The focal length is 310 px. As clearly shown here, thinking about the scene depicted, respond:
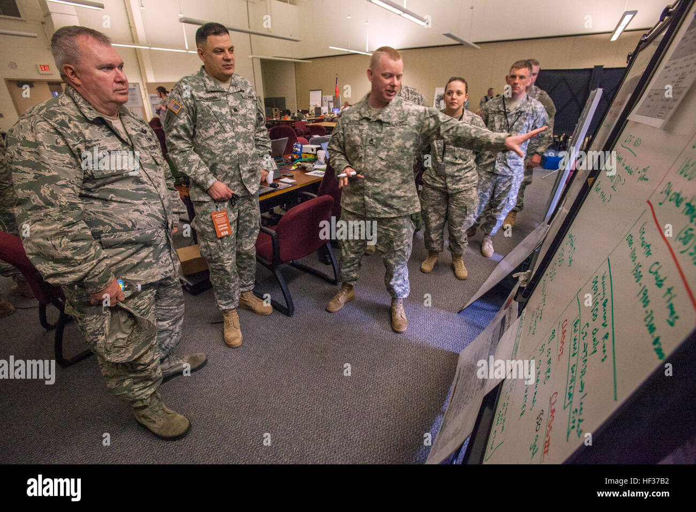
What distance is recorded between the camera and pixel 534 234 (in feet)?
5.56

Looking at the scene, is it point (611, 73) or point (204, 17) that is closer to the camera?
point (611, 73)

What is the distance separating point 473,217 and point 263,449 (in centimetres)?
228

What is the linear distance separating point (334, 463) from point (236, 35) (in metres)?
12.2

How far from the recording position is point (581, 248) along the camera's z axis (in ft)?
2.33

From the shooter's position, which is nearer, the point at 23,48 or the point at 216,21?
the point at 23,48

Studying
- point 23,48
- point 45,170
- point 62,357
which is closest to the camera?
point 45,170

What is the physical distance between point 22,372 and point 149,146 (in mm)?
1674

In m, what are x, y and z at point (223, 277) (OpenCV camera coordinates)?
(-0.82, 0.14, 2.01)

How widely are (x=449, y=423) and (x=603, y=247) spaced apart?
683 mm

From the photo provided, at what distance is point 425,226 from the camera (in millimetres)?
2766

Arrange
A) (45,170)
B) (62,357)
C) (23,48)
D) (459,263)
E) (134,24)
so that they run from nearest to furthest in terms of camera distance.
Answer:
1. (45,170)
2. (62,357)
3. (459,263)
4. (23,48)
5. (134,24)

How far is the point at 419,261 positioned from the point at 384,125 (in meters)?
1.63

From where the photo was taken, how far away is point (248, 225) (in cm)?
205

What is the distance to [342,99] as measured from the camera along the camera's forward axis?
11.4 m

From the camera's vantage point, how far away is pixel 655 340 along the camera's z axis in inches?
12.4

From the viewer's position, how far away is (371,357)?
6.39 ft

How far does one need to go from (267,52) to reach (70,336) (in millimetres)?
12086

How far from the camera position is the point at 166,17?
833 cm

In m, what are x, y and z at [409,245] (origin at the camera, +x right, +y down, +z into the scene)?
(0.41, -0.07, 2.05)

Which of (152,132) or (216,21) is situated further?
(216,21)

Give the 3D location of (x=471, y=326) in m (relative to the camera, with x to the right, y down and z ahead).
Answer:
(0.89, 0.51, 2.19)

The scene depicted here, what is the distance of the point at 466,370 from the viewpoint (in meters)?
1.32
